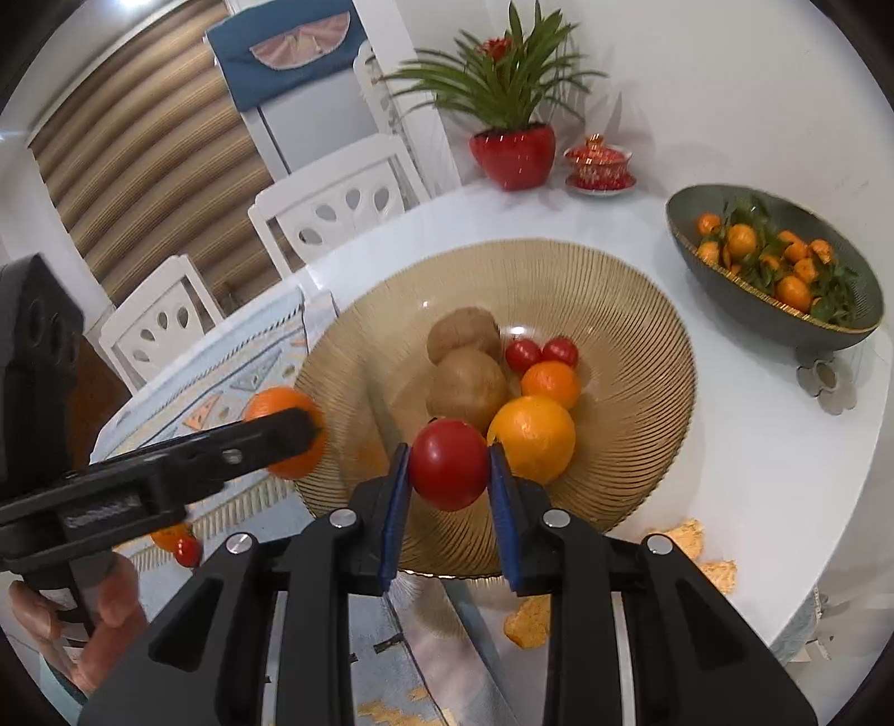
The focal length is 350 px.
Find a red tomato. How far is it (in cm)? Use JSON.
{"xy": [448, 464], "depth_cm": 10.5}
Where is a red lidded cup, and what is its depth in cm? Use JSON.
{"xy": [599, 165], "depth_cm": 41.0}
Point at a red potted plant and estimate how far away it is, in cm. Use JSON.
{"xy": [512, 150], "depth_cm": 48.3}
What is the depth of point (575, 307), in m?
0.27
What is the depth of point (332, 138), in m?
0.91
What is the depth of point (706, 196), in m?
0.28
